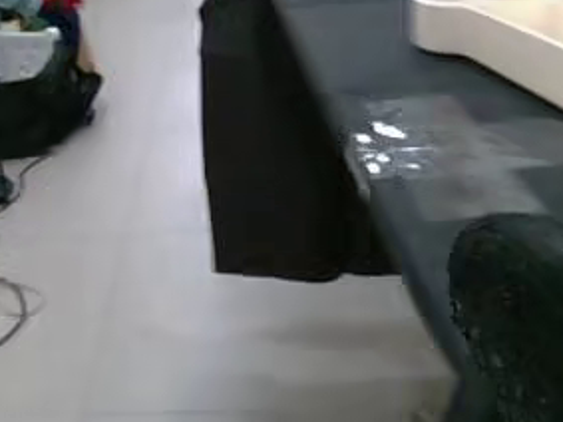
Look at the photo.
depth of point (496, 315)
10cm
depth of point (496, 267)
10cm
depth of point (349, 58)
59cm
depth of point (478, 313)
10cm
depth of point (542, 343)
9cm
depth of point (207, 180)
115cm
